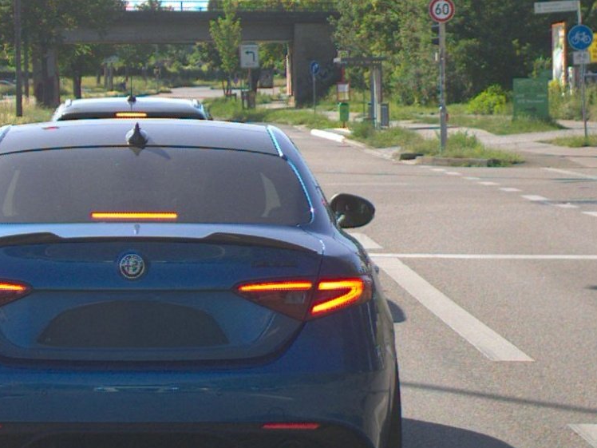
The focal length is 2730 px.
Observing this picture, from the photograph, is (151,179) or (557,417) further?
(557,417)

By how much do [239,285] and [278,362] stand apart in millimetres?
280

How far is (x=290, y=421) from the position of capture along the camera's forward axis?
901 centimetres

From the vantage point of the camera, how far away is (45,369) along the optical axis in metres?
9.06

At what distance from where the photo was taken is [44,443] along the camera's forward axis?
29.5 feet

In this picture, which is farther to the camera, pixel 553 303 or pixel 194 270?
pixel 553 303

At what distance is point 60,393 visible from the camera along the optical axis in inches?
353

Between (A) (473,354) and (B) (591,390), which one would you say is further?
(A) (473,354)

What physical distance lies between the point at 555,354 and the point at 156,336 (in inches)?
294

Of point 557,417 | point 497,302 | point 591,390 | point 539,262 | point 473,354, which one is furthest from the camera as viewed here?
point 539,262

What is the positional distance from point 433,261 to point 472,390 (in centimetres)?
1036

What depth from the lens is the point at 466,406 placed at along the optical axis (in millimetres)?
13397

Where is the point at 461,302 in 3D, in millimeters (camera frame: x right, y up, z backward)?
(1191, -567, -20067)

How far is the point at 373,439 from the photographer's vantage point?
29.9 ft

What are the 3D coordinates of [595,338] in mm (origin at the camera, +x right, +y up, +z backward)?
(1876, -724, -17428)

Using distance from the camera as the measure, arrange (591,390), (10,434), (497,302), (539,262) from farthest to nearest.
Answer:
(539,262)
(497,302)
(591,390)
(10,434)

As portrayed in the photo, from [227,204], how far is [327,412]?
2.99 feet

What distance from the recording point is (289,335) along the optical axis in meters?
9.11

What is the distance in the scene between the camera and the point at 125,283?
9018mm

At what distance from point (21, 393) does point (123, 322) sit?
0.41 metres

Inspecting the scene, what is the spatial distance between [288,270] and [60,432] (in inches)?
36.5

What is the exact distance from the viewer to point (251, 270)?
9.06 metres

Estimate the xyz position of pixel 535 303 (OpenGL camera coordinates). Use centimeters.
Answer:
(174, -58, -2025)
